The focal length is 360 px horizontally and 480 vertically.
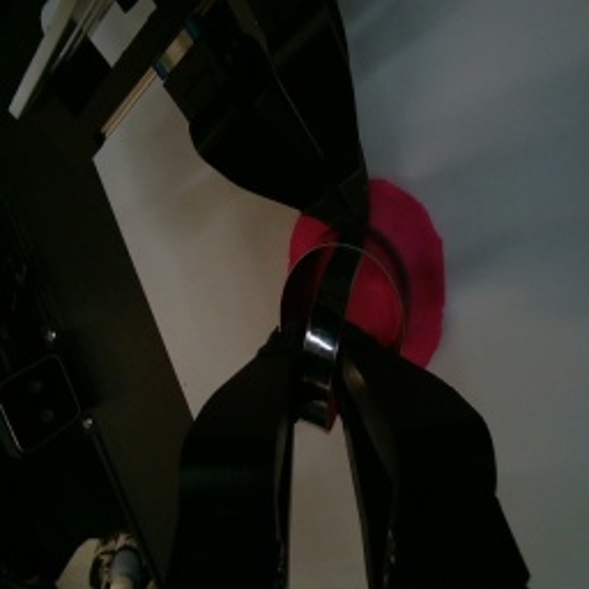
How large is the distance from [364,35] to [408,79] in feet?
0.083

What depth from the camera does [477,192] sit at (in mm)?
162

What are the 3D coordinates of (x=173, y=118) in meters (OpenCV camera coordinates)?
(-0.070, -0.077, 0.209)

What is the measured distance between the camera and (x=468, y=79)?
0.507 ft

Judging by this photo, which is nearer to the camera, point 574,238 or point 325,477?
point 574,238

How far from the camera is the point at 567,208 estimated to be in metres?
0.153

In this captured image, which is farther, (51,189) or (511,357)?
(51,189)

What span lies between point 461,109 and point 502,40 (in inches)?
0.94

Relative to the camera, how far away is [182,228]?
8.81 inches

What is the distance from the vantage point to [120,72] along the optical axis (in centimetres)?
10.4

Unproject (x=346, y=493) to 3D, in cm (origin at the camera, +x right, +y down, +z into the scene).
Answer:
(3.2, 9.3, 22.4)

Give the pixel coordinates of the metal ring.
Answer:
(341, 295)

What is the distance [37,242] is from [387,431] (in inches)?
11.78

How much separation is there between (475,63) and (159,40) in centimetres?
12.8

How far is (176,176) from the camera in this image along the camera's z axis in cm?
21.7

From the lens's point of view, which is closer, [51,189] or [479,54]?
[479,54]

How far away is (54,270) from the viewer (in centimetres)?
27.6

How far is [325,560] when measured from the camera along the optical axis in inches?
9.61
